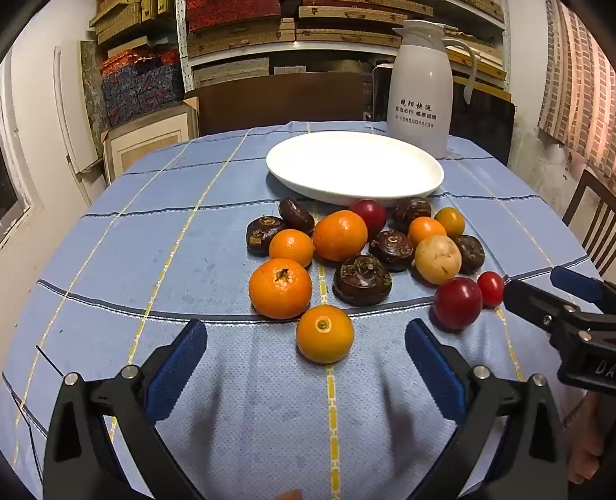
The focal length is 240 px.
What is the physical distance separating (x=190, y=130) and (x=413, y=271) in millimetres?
1200

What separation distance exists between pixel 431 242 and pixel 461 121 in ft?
5.935

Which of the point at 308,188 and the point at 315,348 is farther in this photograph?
the point at 308,188

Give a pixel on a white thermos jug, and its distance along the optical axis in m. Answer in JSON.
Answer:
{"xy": [421, 88], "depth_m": 0.337}

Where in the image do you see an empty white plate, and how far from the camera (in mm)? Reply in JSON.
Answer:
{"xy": [354, 167], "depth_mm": 360}

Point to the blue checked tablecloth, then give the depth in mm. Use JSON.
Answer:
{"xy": [152, 231], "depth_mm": 265}

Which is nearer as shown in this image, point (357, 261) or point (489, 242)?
point (357, 261)

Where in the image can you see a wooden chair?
[595, 216]

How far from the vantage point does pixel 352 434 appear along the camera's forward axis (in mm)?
110

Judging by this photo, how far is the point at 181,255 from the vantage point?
23.1 cm

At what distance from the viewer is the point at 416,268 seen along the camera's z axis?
20.8 centimetres

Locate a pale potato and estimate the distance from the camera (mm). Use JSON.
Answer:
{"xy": [437, 258], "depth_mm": 174}

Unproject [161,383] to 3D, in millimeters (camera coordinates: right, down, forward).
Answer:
(-50, 46, 62)

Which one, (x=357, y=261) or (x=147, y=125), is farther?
(x=147, y=125)

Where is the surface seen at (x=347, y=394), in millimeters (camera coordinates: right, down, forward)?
(25, 91, 131)

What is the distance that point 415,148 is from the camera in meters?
0.360

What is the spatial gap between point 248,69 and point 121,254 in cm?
114.4

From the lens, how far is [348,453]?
3.97 inches

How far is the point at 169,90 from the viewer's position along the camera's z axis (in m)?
0.940

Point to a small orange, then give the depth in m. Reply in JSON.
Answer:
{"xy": [325, 333], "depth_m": 0.129}

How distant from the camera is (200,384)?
13.4cm

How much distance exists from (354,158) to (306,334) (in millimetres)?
338

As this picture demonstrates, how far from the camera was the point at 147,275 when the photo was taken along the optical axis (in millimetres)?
210
